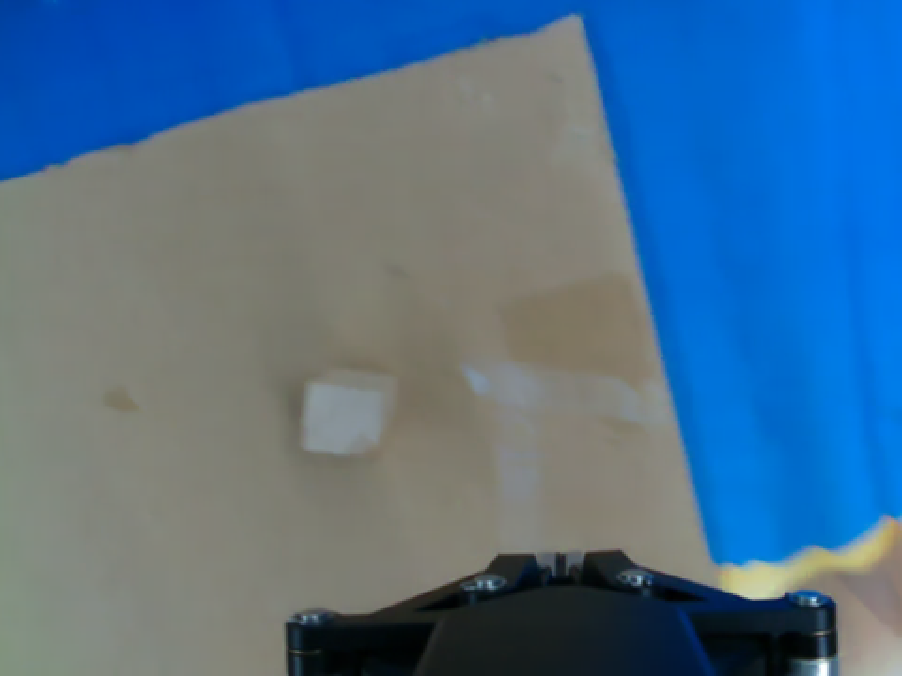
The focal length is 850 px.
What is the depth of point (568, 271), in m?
0.38
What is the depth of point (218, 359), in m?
0.38
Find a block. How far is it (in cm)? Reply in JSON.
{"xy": [348, 395], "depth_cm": 38.7}
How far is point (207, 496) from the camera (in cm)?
39.7
